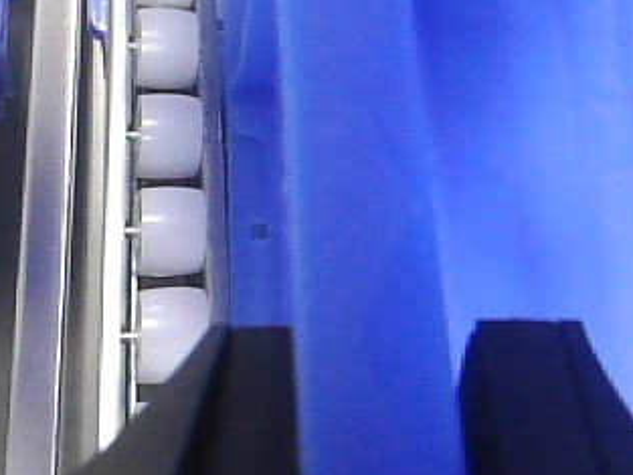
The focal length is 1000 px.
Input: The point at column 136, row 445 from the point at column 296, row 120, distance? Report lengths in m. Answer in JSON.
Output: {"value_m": 0.044}
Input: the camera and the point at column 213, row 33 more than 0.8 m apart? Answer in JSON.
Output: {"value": false}
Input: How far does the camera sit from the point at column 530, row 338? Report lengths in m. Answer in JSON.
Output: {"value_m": 0.102}
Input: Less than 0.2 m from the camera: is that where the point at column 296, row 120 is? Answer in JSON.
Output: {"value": true}
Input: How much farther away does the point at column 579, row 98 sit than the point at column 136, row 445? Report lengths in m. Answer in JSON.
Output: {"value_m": 0.195}
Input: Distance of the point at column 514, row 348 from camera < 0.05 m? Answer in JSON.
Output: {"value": false}
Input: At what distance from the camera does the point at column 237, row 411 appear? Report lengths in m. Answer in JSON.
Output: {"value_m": 0.099}
